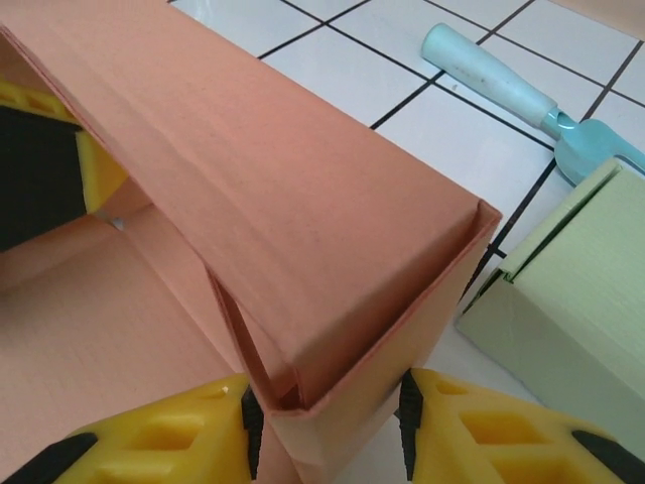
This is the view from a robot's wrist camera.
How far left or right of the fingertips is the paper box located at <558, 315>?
I'd say 0.083 m right.
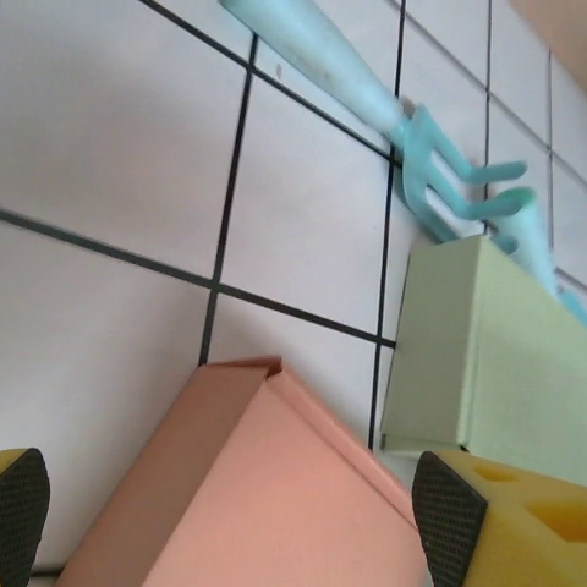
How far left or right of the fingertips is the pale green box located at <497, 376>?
I'd say 0.124 m right.
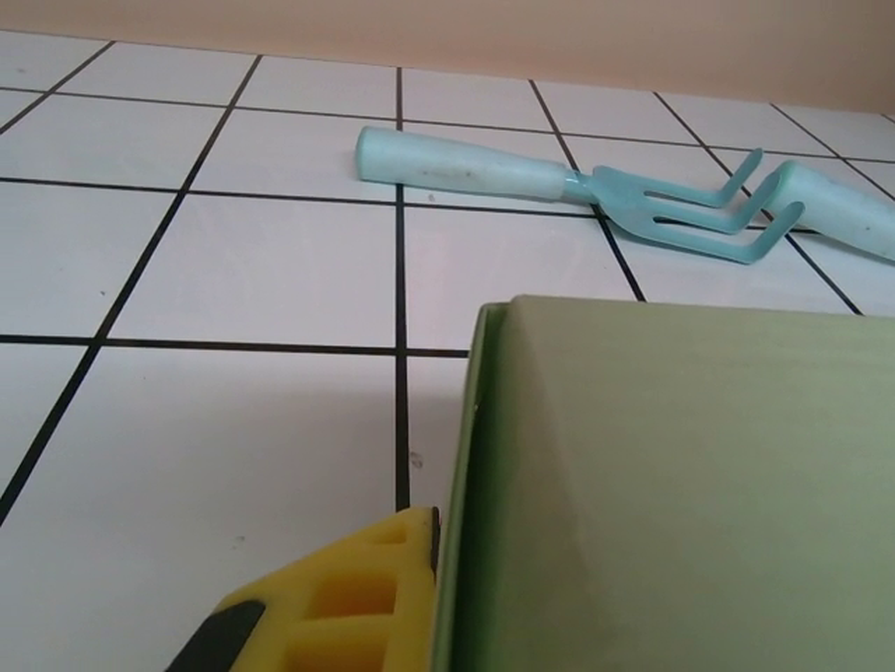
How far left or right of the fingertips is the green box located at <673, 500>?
I'd say 0.027 m right.
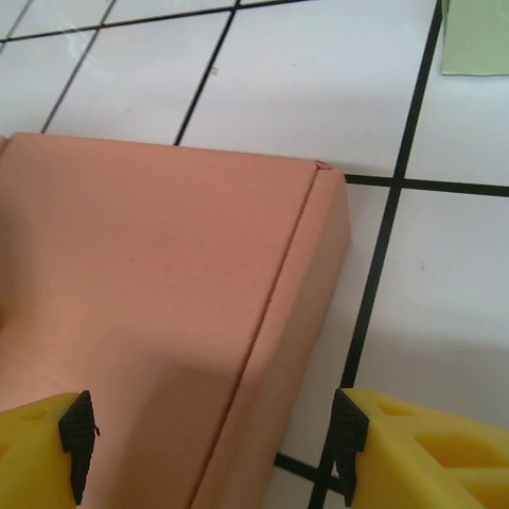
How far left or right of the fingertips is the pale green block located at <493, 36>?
I'd say 0.093 m right.
